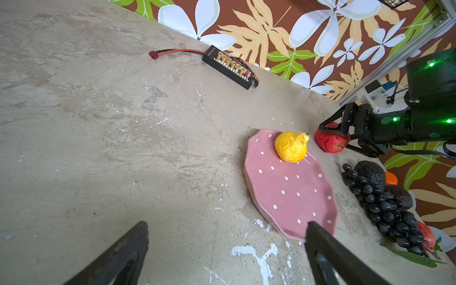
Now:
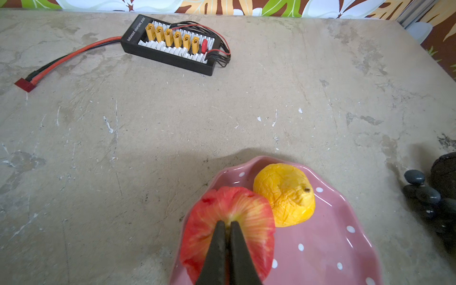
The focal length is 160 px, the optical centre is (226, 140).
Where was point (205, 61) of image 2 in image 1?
[247, 80]
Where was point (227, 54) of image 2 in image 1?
[257, 81]
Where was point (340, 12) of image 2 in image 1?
[310, 86]
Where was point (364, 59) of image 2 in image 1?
[322, 112]
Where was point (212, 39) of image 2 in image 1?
[249, 72]
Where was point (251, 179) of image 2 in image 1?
[273, 140]
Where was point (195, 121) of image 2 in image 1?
[241, 107]
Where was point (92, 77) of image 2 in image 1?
[186, 65]
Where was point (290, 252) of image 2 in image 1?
[293, 176]
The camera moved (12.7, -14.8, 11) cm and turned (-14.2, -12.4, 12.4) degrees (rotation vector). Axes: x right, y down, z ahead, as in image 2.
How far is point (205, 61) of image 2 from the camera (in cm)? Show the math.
In image 1: (247, 80)
Lens distortion: small, but non-square pixels can throw off triangulation
Estimated depth ≈ 23.9 cm
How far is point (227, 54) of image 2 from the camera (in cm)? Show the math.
In image 1: (257, 81)
Lens distortion: small, but non-square pixels can throw off triangulation
Estimated depth ≈ 26.1 cm
